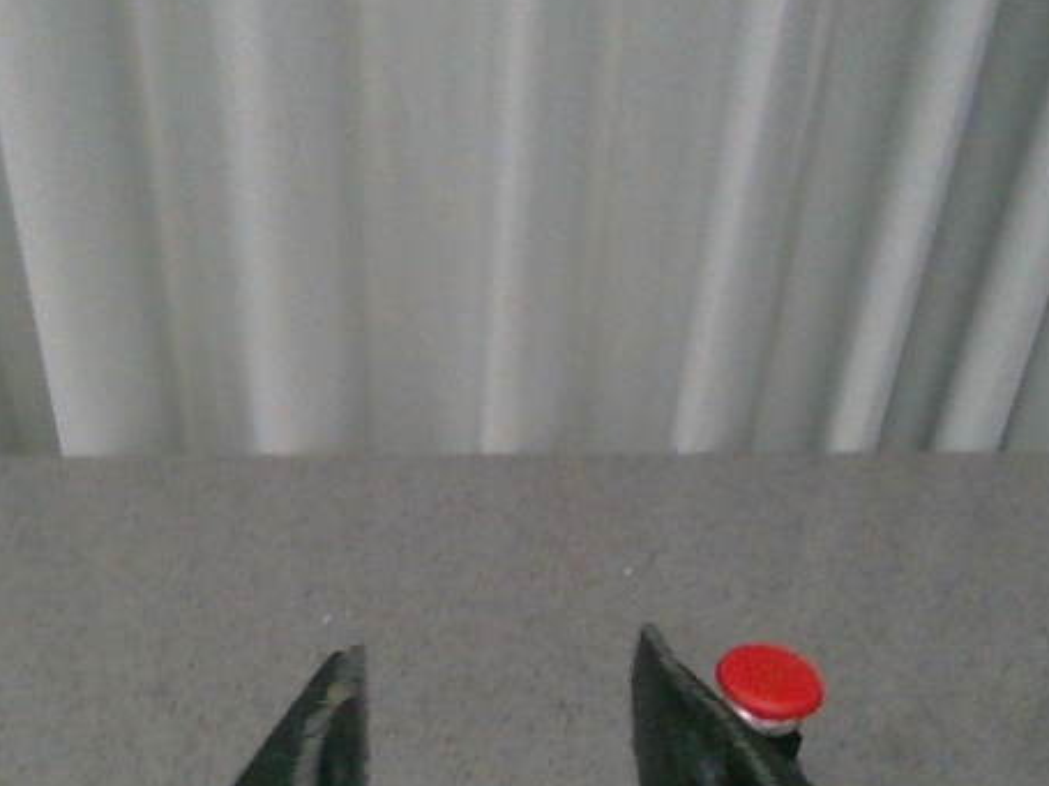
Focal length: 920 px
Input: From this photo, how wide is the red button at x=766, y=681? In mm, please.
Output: 37 mm
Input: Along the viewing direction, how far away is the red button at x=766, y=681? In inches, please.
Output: 13.4 in
